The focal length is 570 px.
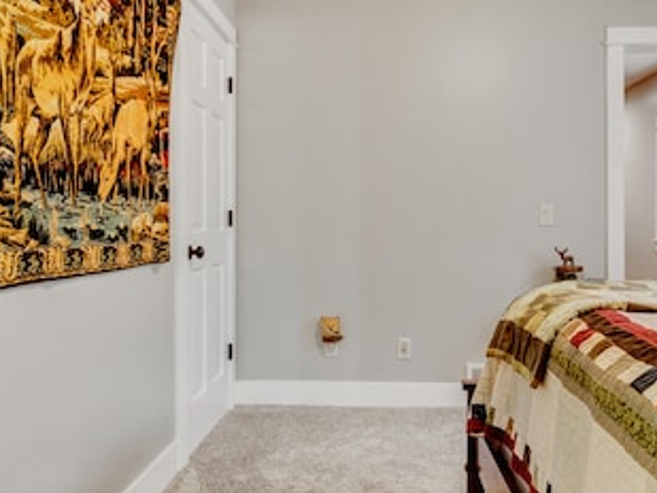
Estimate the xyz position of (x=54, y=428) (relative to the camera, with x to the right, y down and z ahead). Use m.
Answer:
(-0.72, 0.48, 1.54)

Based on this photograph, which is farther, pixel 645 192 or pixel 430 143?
pixel 645 192

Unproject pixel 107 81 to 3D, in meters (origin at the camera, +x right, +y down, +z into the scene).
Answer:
(-0.67, -0.51, 1.77)

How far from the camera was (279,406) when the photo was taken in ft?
10.5

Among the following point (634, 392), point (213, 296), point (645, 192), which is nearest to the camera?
point (634, 392)

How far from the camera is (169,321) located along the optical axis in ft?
7.54

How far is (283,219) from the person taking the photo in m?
3.24

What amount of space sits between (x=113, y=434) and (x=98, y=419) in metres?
0.12

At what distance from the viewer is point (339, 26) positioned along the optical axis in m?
3.18

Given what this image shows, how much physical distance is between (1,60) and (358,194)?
6.88 feet

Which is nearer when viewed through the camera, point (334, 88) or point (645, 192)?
point (334, 88)

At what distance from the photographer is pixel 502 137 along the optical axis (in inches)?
123

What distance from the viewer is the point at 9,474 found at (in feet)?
4.50

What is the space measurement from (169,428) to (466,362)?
1645mm

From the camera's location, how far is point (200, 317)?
2718mm

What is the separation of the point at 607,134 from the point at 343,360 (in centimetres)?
193

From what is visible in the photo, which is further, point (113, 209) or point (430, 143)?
point (430, 143)

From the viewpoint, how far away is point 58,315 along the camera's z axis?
5.13 feet

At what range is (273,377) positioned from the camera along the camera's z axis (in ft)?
10.7

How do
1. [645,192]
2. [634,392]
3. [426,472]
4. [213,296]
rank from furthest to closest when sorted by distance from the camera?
[645,192]
[213,296]
[426,472]
[634,392]

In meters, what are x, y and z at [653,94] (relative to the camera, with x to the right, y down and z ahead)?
(2.88, -1.35, 4.84)

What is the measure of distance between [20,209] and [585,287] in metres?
1.50

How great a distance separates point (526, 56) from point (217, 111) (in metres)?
1.71
